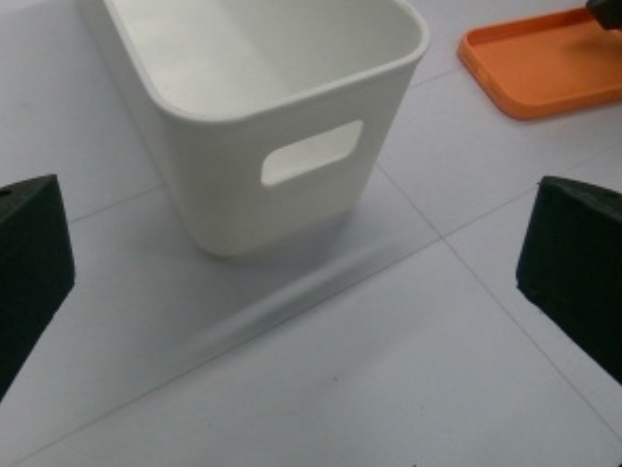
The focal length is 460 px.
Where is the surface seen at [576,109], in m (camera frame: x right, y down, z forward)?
(0.156, -0.073, 0.287)

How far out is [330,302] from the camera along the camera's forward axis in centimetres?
20.4

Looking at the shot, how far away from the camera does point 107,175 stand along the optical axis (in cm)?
22.9

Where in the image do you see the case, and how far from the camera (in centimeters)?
(580,66), 30.8 centimeters

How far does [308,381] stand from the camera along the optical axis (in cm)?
18.4

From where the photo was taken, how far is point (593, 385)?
19.7 centimetres

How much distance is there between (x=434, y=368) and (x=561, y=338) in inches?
2.32

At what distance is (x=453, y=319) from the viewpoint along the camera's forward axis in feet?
0.675

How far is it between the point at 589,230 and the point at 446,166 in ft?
0.576

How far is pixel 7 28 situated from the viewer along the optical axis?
28.5 cm

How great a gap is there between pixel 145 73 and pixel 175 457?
0.133 m

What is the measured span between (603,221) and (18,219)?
9.4 centimetres

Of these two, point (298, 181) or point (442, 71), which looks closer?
point (298, 181)

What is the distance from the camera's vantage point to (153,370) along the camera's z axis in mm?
179

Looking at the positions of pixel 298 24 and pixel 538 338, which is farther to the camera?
pixel 298 24

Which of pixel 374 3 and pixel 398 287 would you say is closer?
pixel 374 3

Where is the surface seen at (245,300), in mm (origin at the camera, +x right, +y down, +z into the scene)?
(-29, 29, 200)

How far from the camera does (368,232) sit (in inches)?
8.88

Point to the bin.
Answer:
(262,105)
